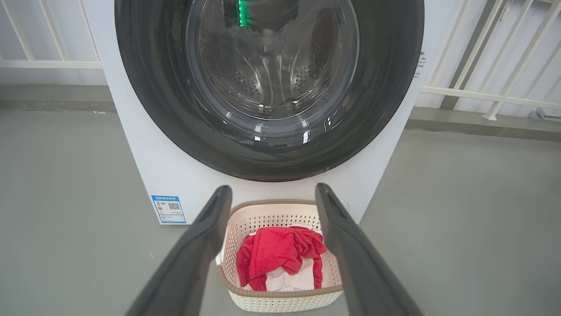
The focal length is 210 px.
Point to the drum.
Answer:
(272, 74)

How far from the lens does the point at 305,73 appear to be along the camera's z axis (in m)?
0.427

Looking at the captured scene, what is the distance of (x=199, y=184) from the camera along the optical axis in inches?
20.59

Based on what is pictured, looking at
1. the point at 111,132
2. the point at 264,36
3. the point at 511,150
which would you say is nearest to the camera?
the point at 264,36

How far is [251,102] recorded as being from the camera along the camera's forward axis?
447 mm

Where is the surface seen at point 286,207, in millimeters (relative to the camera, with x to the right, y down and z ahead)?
(15, 107, 573)

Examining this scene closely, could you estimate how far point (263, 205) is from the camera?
554 mm

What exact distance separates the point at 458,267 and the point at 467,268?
0.034 meters

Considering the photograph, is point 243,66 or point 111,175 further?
point 111,175

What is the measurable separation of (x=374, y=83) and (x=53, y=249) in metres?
0.838

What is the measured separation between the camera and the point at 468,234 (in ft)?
2.444

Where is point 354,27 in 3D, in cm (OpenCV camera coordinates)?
(12.6, -24.3, 36.0)

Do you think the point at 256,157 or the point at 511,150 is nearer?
the point at 256,157

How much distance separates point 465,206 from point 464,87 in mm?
938

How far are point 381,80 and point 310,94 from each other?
137 mm

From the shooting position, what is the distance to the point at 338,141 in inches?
18.02

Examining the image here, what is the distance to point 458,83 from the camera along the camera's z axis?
4.199ft

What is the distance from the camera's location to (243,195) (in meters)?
0.585
